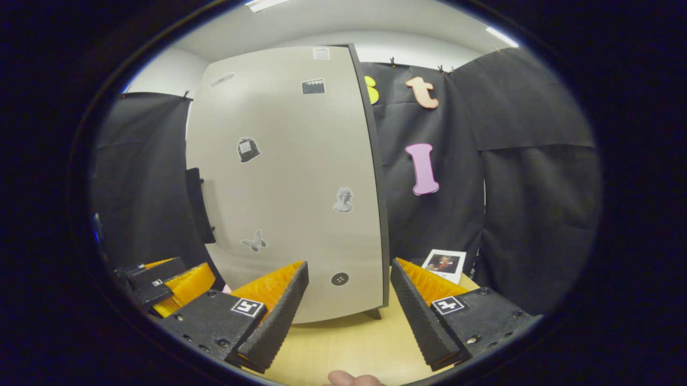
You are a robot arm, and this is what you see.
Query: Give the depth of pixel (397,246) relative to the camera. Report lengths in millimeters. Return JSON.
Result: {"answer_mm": 798}
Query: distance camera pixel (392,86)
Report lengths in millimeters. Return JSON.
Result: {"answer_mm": 726}
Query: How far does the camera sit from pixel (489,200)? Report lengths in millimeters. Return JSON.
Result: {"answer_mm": 735}
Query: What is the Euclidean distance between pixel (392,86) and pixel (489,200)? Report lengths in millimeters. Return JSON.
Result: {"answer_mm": 916}
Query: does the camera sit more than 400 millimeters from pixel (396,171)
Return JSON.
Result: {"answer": true}
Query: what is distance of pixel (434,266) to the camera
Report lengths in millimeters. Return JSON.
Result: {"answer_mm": 517}
